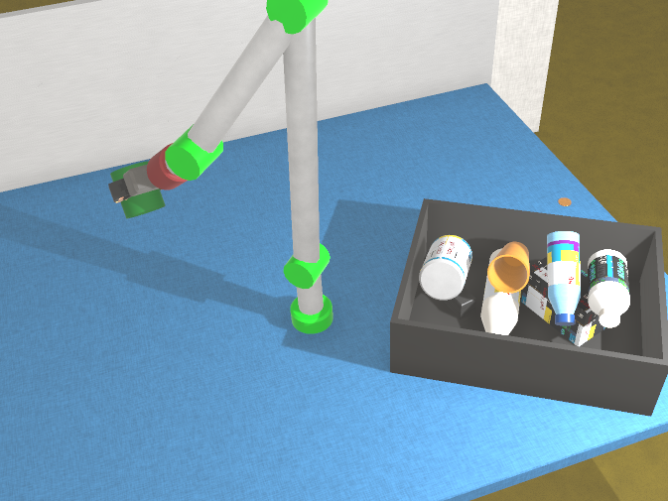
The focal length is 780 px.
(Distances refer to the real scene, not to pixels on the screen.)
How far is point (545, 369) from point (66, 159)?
1074 mm

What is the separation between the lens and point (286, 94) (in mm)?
1022

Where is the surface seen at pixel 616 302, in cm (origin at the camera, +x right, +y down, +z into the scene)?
(41.8, 7.6, 114.7)

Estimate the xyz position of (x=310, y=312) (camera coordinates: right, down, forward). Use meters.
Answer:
(-0.040, 0.102, 1.298)

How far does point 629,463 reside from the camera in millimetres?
2096

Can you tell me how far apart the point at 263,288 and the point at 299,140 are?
0.416m

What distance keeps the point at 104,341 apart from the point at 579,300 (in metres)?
0.783

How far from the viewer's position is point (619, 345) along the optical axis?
1.262m

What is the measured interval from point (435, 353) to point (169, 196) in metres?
0.702

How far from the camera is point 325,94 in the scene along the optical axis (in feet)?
5.752

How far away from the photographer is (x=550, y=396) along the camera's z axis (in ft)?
3.905

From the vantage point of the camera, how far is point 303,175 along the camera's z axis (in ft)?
3.605

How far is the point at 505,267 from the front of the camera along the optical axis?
1.309m

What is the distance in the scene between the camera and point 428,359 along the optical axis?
47.41 inches

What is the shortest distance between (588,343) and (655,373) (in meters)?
0.175

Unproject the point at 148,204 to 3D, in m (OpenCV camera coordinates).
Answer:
(-0.308, -0.076, 1.300)

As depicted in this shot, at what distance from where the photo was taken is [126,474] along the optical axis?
3.729 feet

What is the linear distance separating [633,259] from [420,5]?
725mm
